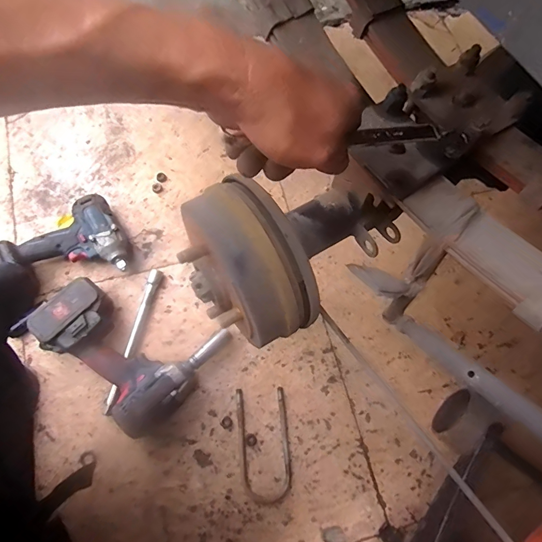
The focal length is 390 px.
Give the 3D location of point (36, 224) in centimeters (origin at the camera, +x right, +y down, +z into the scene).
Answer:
(-42.9, -8.5, 71.4)

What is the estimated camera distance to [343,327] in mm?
686

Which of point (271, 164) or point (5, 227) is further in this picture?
point (5, 227)

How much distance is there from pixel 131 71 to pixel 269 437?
0.561 m

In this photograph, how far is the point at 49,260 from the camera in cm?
67.1

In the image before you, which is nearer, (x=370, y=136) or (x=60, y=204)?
(x=370, y=136)

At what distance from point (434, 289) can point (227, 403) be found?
1.362ft

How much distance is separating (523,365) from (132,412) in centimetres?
64.0

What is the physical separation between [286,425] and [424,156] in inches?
17.94

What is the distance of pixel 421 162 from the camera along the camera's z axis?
0.342 meters

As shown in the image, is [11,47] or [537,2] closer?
[11,47]

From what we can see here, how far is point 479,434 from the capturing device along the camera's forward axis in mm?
556

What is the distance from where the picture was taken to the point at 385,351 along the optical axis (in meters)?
0.671

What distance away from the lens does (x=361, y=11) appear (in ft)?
1.292

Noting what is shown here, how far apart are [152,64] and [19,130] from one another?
750mm

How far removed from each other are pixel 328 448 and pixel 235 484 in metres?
0.153

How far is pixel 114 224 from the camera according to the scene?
0.667 metres

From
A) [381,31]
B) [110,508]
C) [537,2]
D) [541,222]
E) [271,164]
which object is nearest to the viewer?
[537,2]

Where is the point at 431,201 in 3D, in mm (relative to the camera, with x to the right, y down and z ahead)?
(132, -57, 328)

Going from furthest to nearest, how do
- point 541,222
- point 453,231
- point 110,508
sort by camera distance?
point 541,222, point 110,508, point 453,231

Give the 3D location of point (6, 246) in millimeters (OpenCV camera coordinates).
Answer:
(-424, -39, 626)

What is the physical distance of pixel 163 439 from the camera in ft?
1.973

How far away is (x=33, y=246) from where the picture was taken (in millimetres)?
646
